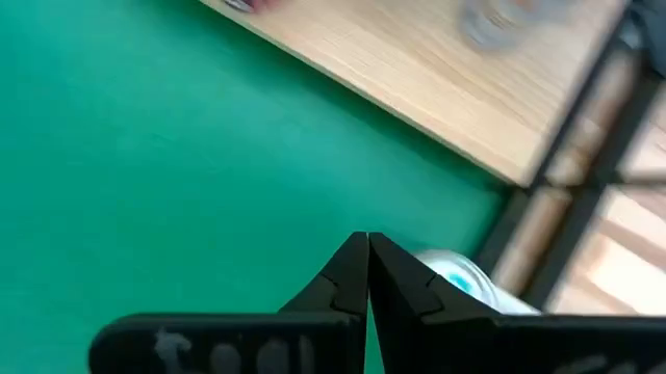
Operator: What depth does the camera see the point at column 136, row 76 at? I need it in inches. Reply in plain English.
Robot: The estimated depth of the point at column 136, row 76 from the camera is 11.0 inches.
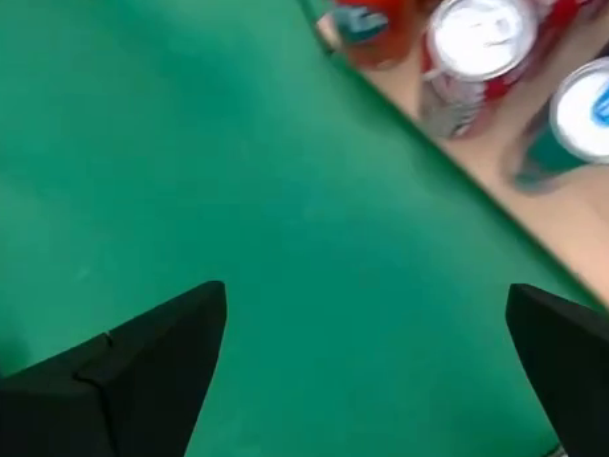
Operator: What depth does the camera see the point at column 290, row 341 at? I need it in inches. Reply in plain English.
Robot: The estimated depth of the point at column 290, row 341 from the camera is 16.4 inches.
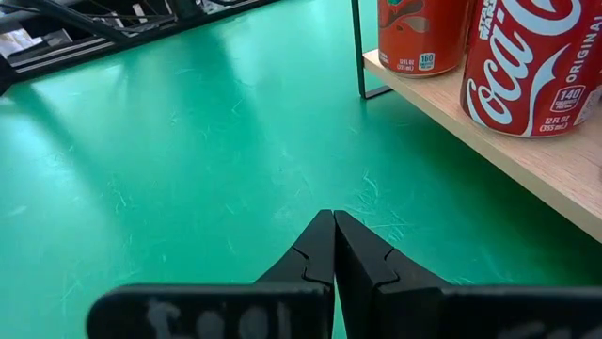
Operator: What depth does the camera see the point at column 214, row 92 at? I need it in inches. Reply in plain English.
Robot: The estimated depth of the point at column 214, row 92 from the camera is 15.3 inches.
